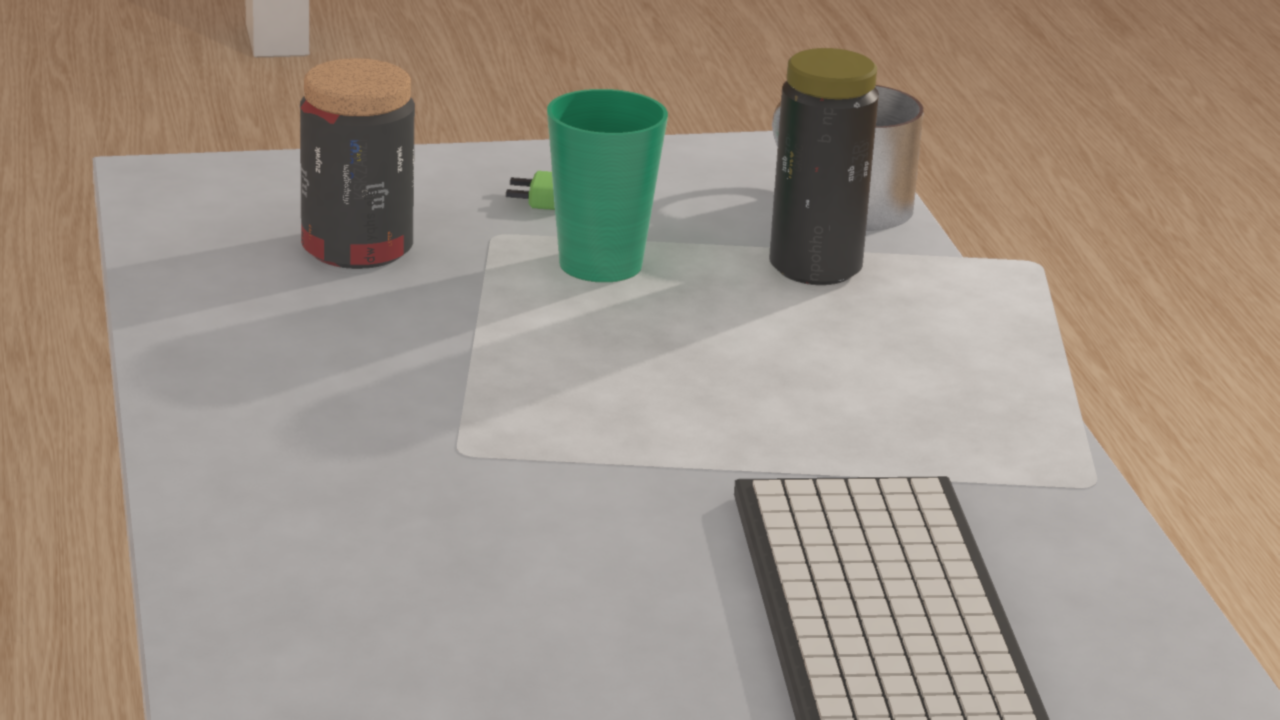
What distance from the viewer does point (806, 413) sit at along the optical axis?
1.759 m

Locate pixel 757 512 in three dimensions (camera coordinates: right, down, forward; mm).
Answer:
(68, 89, 1619)

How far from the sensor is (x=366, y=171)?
6.167 feet

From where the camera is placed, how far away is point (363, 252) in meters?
1.907

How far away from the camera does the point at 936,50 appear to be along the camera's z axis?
171.81 inches

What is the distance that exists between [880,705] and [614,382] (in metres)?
0.405

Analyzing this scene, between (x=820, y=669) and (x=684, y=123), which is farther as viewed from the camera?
(x=684, y=123)

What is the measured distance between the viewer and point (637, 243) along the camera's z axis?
6.271 ft

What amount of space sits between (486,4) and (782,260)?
8.530ft

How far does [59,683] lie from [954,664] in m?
1.428

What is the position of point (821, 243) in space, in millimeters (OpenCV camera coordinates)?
(124, -80, 1907)

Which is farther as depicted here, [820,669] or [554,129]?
[554,129]

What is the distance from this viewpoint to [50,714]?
265.2cm

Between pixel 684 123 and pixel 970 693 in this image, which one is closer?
pixel 970 693

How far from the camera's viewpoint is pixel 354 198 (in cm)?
188.8

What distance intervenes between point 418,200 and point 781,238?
28.1 cm

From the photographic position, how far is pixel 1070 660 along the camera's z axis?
4.987ft

